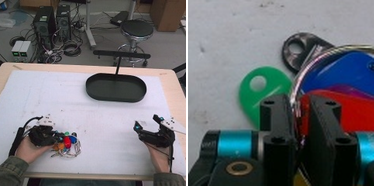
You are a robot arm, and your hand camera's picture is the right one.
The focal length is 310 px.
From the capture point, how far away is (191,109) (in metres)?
0.120

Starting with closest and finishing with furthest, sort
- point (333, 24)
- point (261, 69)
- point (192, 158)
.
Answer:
point (192, 158)
point (261, 69)
point (333, 24)

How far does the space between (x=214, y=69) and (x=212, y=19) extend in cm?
2.7

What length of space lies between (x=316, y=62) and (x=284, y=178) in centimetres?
5.4

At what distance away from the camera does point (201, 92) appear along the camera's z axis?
12.4 cm

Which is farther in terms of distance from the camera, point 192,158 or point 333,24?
point 333,24

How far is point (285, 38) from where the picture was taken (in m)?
0.144

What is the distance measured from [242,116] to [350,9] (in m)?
0.083

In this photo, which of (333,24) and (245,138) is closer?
(245,138)

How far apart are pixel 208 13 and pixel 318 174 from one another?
3.69 inches

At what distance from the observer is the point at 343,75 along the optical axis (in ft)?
0.400

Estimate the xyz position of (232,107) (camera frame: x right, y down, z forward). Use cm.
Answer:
(-2.0, 0.6, 12.3)

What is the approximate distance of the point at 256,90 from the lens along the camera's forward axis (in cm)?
12.7

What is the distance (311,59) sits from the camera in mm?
120

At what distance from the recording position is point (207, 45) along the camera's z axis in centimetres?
13.4

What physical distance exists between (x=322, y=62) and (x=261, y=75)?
0.088 ft

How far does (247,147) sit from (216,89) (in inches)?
2.02

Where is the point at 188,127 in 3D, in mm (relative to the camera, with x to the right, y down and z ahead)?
(-36, 13, 116)

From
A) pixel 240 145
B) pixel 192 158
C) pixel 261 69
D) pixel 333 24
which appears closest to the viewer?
pixel 240 145

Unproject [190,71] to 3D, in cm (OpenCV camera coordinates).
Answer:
(-3.8, -0.9, 12.7)

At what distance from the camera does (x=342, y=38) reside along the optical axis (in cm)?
15.1

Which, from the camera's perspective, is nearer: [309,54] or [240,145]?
[240,145]

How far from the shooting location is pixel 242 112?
0.123 m
